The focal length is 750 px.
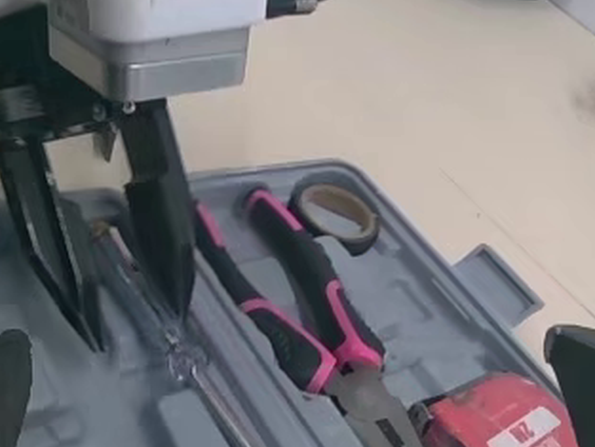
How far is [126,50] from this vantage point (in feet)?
0.546

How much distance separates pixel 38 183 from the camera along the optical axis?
0.773ft

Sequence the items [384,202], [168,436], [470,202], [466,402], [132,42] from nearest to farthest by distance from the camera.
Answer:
[132,42]
[168,436]
[466,402]
[384,202]
[470,202]

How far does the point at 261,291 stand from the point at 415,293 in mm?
76

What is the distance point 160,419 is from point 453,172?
0.271 metres

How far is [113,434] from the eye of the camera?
0.224 m

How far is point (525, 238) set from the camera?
1.386 ft

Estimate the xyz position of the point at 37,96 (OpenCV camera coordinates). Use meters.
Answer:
(-0.082, -0.040, 0.233)

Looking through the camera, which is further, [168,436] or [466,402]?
[466,402]

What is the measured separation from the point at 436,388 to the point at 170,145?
13.7 centimetres

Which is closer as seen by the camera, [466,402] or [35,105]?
[35,105]

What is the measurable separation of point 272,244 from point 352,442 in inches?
3.83

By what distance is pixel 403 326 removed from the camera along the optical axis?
1.020ft

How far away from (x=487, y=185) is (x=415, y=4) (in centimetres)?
23.7

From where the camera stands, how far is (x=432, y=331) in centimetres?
31.4

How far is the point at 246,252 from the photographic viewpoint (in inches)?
12.07

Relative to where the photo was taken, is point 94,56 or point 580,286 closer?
point 94,56

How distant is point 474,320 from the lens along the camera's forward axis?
32.4 centimetres

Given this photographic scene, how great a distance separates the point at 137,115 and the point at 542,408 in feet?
0.599

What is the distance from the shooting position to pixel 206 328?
0.260 m

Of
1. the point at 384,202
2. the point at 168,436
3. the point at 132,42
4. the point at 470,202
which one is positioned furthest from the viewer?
the point at 470,202

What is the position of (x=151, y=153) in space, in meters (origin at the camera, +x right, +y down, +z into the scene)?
(-0.050, -0.023, 0.251)

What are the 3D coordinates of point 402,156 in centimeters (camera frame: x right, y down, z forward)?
(5.8, -3.7, 43.7)
